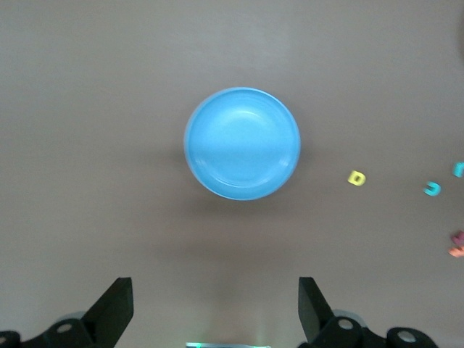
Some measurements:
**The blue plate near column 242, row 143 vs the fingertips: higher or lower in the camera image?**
Higher

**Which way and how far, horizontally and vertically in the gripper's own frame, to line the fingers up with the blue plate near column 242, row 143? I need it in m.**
Right 0.024 m, up 0.093 m

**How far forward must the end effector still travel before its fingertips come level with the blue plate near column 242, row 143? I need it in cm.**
34.9 cm

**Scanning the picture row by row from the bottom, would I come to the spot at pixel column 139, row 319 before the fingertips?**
Yes

